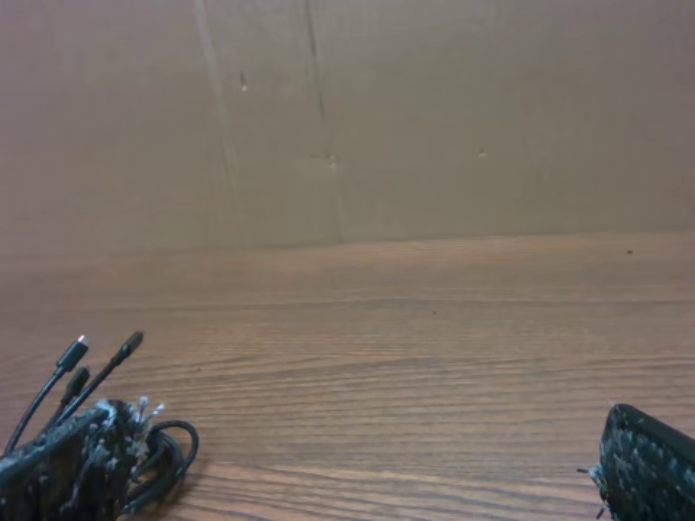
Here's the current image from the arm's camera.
Query: What is the distance between the point at 138,177 and the point at 479,44, measured point to point? Give it in cm.
Result: 49.2 centimeters
Query: At what distance from the camera does the point at 335,204 appear? Give it in cm.
Result: 64.1 centimeters
Query: What's the depth to the point at 155,374? Give it in cm.
Result: 44.7 centimeters
Query: Depth of the point at 6,201 from the viewer? Give it in cm.
Result: 74.6 centimeters
